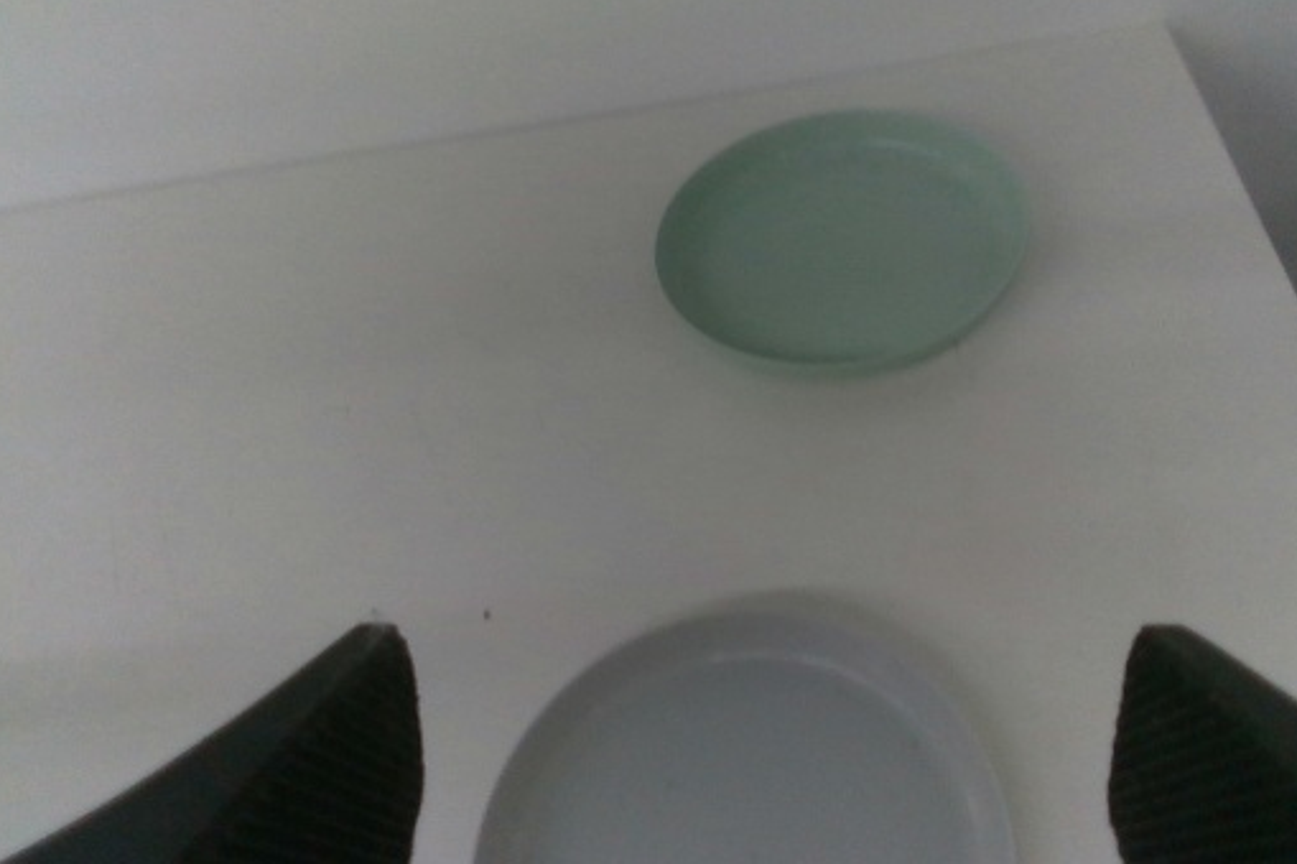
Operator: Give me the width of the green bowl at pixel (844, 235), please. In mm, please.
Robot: Close to 185 mm.
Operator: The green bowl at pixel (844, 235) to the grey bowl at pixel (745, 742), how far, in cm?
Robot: It's about 28.1 cm.
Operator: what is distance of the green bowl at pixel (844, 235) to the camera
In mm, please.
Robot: Around 594 mm.
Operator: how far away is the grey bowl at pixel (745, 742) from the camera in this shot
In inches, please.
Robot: Around 16.5 in.
